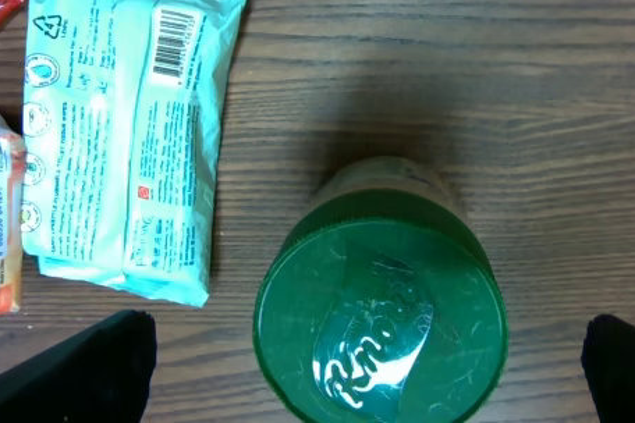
**If you cut the photo vertically between the teal pack at (131, 34) and the green-lidded jar at (382, 320), would the green-lidded jar at (382, 320) be on the left-hand piece?**
no

**Which edge of the teal pack at (131, 34), right or left as the camera sees it, should a person grab to hold it at the end nearest the gripper?**
right

**If the teal pack at (131, 34) and the green-lidded jar at (382, 320) were lined up directly in front of the lens without changing how far each is from it, which would be at least partly hidden, the teal pack at (131, 34) or the green-lidded jar at (382, 320)?**
the teal pack

**To get the green-lidded jar at (382, 320) sharp after focusing on the teal pack at (131, 34), would the focus have to move farther out?**
no

